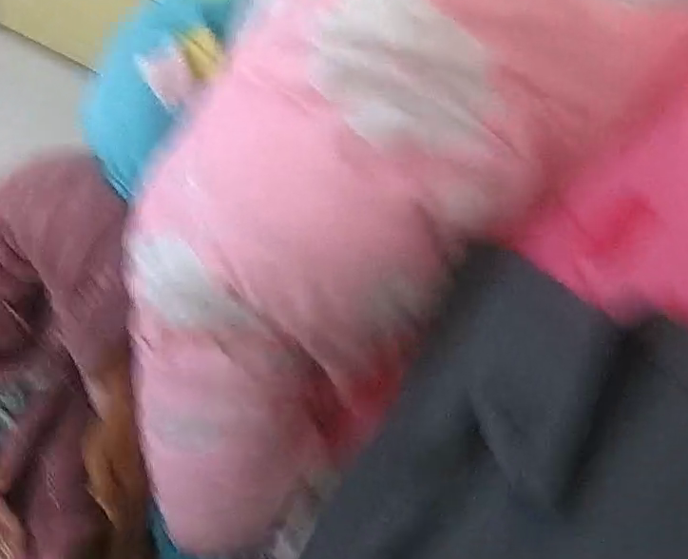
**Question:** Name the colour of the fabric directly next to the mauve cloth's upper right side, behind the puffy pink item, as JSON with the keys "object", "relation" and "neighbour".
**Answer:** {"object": "bright blue fabric item", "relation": "next to", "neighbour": "mauve cloth"}

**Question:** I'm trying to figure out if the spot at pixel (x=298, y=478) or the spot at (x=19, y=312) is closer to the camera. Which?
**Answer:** spot at pixel (x=298, y=478)

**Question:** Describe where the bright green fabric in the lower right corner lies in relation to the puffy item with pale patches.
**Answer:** The fabric in the lower right corner is dark grey, not green, and it lies against the lower right side of the puffy pink item.

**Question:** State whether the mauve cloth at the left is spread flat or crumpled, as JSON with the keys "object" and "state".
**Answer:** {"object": "mauve cloth", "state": "crumpled"}

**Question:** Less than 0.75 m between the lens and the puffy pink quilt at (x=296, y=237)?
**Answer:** Yes.

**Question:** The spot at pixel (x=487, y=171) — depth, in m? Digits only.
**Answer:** 0.383

